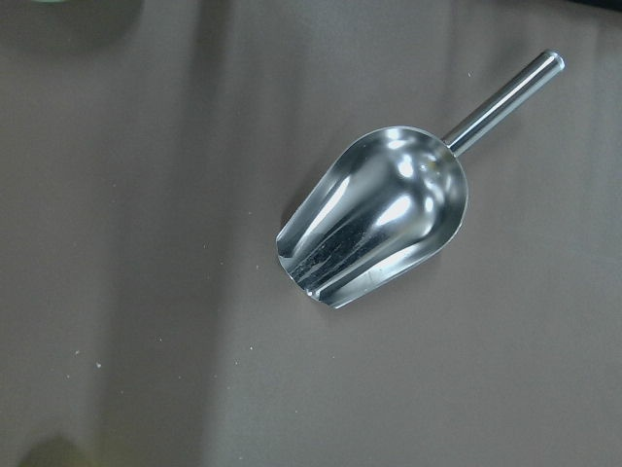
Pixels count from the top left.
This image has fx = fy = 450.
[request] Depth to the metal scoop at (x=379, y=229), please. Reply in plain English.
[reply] 32.8 centimeters from the camera.
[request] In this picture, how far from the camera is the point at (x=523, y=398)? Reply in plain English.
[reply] Depth: 35.7 centimeters.
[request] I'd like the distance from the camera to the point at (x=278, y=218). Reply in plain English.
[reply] About 34.9 centimeters from the camera.
